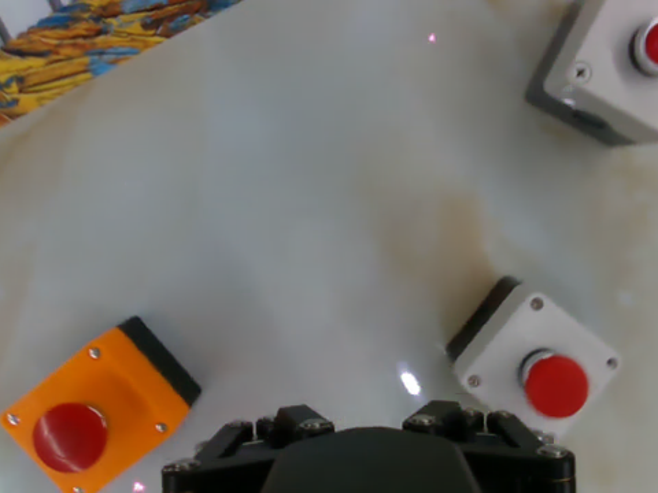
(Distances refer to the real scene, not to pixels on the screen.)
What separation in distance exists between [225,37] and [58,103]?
4.63 inches

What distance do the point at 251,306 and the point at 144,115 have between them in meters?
0.145

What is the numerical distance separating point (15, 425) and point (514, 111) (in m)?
0.371

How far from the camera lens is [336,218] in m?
0.425

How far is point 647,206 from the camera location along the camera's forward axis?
418 mm

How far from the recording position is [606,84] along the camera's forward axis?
1.078 ft

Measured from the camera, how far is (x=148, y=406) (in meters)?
0.373

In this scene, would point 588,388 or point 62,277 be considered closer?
point 588,388

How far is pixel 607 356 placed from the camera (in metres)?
0.361

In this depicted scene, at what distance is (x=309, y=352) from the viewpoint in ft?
1.426

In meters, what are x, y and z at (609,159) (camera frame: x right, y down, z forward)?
(0.193, -0.060, 0.416)

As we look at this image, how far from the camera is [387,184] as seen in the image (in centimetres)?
42.1

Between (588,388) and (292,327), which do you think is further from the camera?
(292,327)

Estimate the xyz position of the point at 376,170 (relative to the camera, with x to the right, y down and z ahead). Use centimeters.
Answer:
(3.2, -5.2, 42.1)

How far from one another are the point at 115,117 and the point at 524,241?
28.7cm

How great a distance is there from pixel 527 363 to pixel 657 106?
16.0 cm

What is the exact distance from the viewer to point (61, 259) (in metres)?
0.432

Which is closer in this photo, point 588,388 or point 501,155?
point 588,388

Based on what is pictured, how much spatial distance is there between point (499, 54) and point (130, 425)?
0.331m

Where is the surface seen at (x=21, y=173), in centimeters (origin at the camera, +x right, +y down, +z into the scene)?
(-20.3, -4.8, 42.7)

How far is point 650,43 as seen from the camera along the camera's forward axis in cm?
31.3
